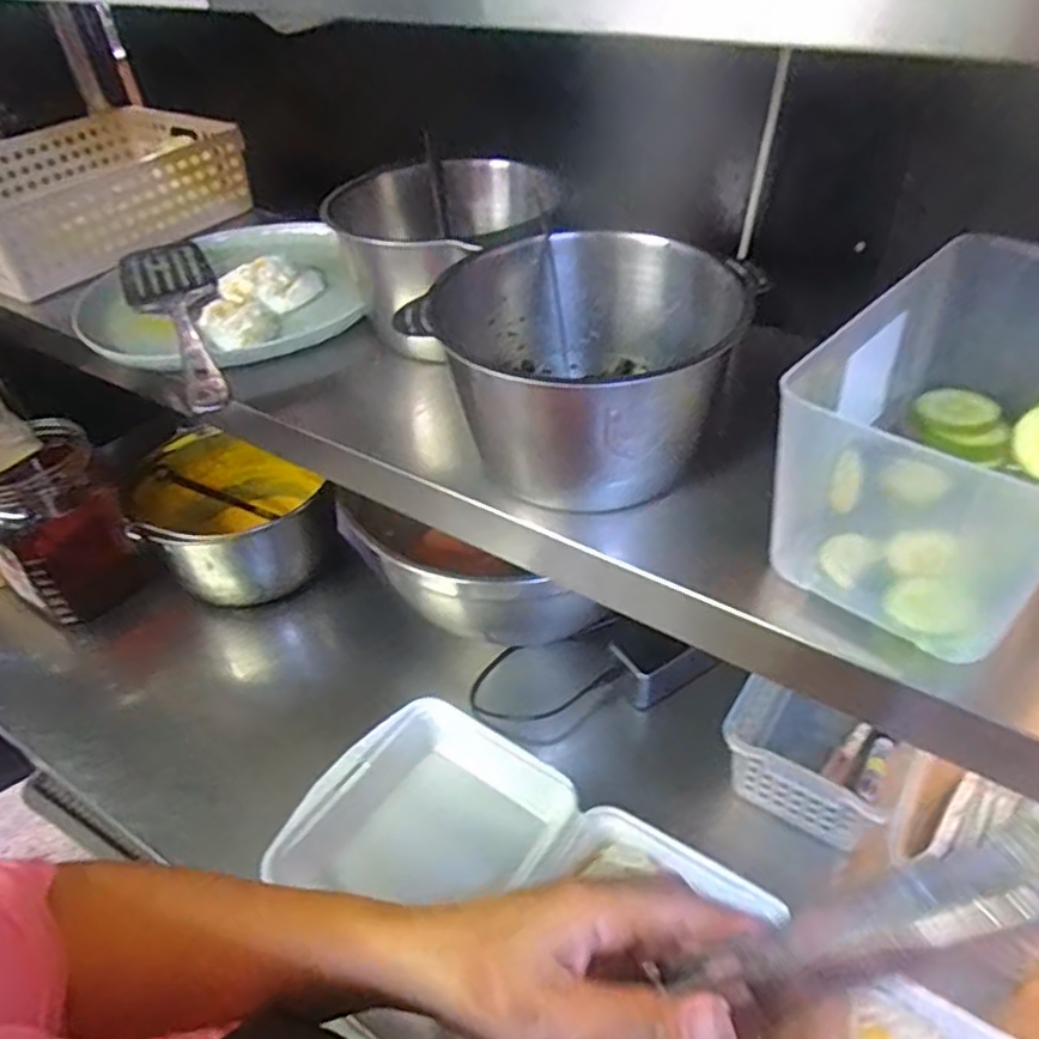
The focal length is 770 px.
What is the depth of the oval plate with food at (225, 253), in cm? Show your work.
Endpoints: (77, 338), (349, 270)
Physical size ≈ 24.6 cm
Apparent size = √((349 − 77)² + (338 − 270)²) = 280 px
Depth = focal length × physical size / apparent size = 770 × 24.6 / 280 = 67.7 cm
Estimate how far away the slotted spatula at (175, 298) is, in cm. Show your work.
Endpoints: (140, 250), (225, 406)
Physical size ≈ 14.7 cm
Apparent size = √((225 − 140)² + (406 − 250)²) = 178 px
Depth = focal length × physical size / apparent size = 770 × 14.7 / 178 = 63.6 cm
